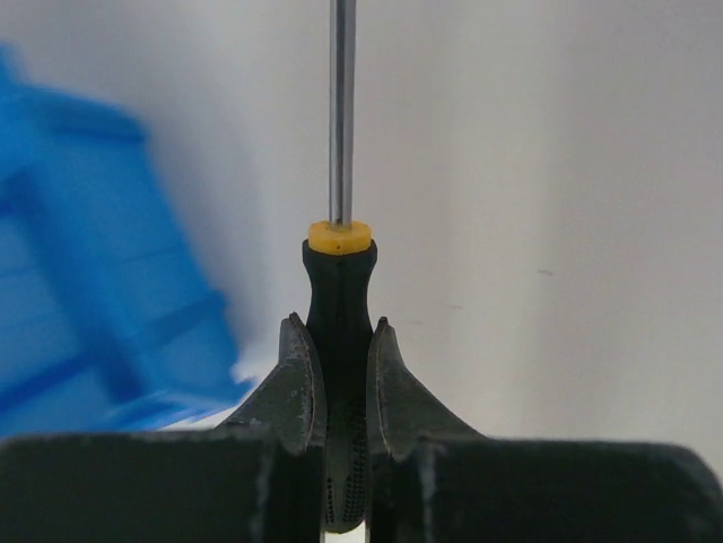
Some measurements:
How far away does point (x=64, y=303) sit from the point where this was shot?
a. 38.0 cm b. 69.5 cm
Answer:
a.
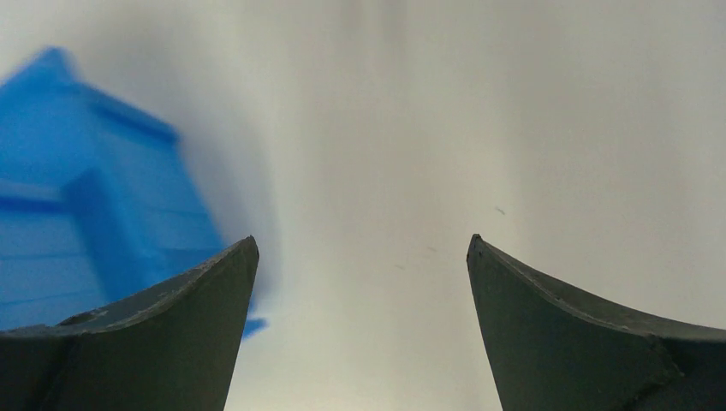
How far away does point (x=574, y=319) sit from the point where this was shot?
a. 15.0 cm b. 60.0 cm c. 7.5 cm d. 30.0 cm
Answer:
c.
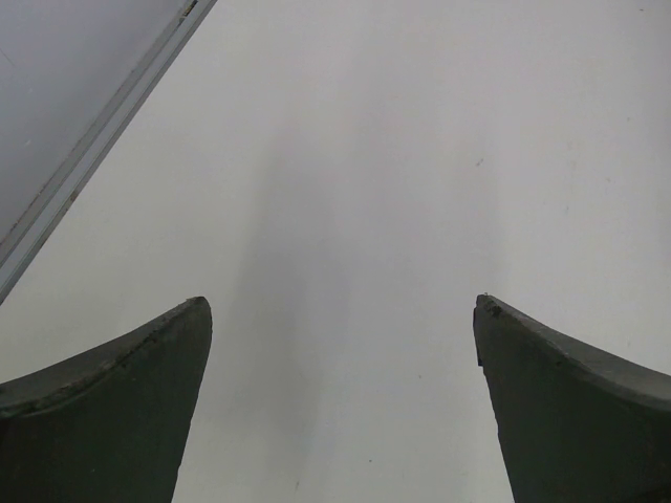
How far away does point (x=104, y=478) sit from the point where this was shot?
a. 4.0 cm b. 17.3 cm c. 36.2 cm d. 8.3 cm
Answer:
d.
